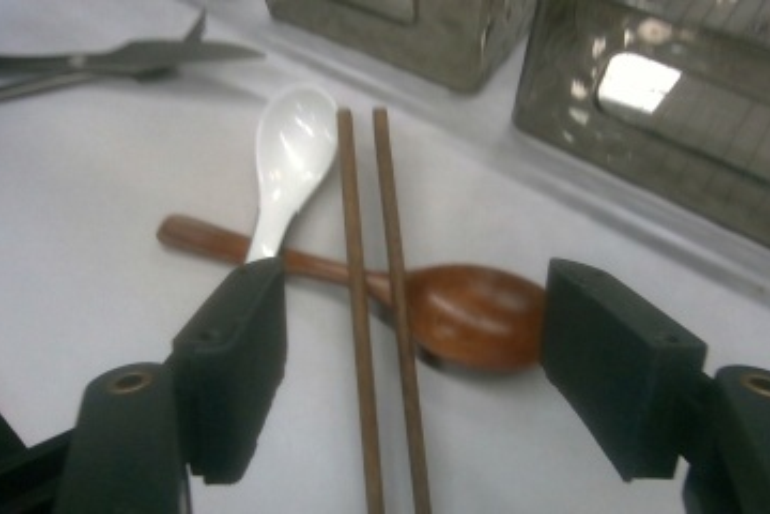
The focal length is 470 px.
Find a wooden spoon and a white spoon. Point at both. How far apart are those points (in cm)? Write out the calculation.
Wooden spoon: pixel (475, 311), depth ≈ 17.1 cm
White spoon: pixel (294, 150), depth ≈ 22.3 cm
Offset in the image plane ≈ 10.3 cm
Depth offset = 22.3 − 17.1 = 5.2 cm
Straight-line distance = √(offset in the image plane² + depth offset²) = √(10.3² + 5.2²) = 11.5 cm
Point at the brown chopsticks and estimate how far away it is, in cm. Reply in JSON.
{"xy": [356, 266], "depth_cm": 18.3}
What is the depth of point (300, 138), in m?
0.22
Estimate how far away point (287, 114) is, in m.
0.23
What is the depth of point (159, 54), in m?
0.26
